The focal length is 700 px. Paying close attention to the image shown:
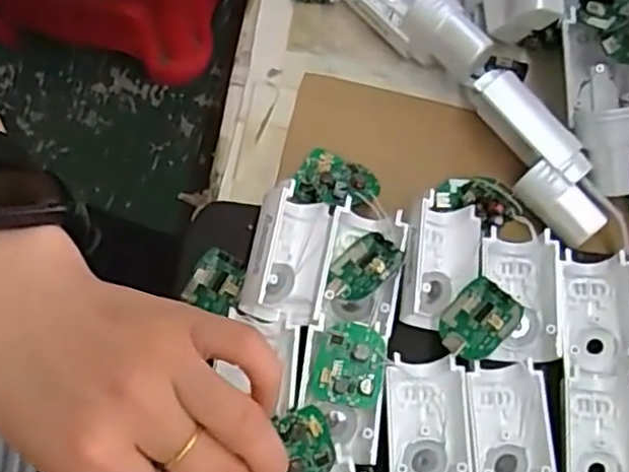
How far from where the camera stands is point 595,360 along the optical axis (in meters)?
0.312

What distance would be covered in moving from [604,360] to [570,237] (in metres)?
0.060

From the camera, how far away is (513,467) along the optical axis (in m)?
0.293

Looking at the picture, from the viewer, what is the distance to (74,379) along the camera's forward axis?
0.749 feet

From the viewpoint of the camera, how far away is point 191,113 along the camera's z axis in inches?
45.68

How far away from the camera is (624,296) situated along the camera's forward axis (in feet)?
1.037

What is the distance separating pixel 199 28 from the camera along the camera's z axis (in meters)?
1.068

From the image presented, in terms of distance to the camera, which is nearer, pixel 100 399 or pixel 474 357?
pixel 100 399

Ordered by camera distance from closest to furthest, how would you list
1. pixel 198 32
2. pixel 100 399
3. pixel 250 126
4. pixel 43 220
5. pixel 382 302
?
pixel 100 399 < pixel 43 220 < pixel 382 302 < pixel 250 126 < pixel 198 32

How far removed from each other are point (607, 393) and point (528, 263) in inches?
2.67

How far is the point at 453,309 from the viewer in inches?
11.86

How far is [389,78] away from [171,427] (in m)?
0.221

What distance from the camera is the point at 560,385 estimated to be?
0.304 m

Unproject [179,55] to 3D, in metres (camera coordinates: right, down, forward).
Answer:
(-0.215, -0.287, 1.125)

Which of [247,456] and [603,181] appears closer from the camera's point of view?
[247,456]

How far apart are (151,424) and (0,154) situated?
0.426ft

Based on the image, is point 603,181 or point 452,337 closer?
point 452,337

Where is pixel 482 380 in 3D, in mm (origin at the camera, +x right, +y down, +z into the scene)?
(75, 64, 307)

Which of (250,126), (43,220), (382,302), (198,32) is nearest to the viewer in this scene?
(43,220)

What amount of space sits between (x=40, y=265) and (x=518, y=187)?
0.214 metres

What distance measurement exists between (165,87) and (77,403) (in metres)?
1.000

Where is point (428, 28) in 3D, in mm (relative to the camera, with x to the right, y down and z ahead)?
(57, -104, 347)

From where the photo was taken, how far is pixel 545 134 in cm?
32.8
